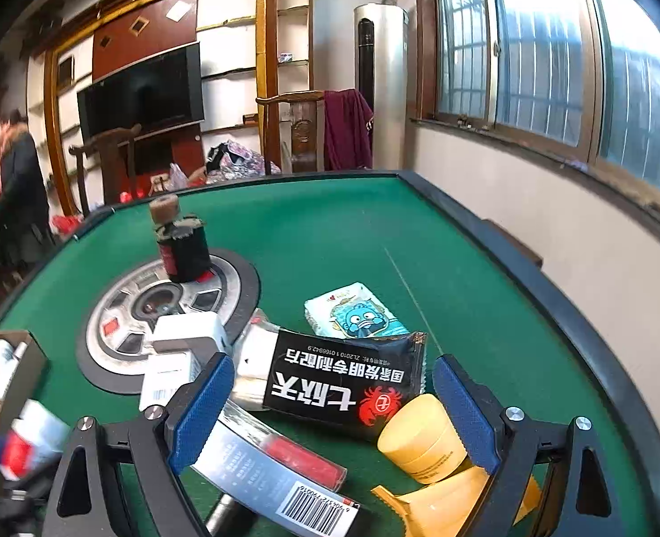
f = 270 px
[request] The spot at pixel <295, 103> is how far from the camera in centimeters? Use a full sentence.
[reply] The depth of the spot at pixel <295, 103> is 107.5 cm.
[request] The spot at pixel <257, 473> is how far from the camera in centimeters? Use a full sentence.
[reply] The depth of the spot at pixel <257, 473> is 9.3 cm.
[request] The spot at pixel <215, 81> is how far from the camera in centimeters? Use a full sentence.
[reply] The depth of the spot at pixel <215, 81> is 164.0 cm.
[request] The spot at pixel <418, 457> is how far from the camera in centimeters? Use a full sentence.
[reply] The depth of the spot at pixel <418, 457> is 10.0 cm.
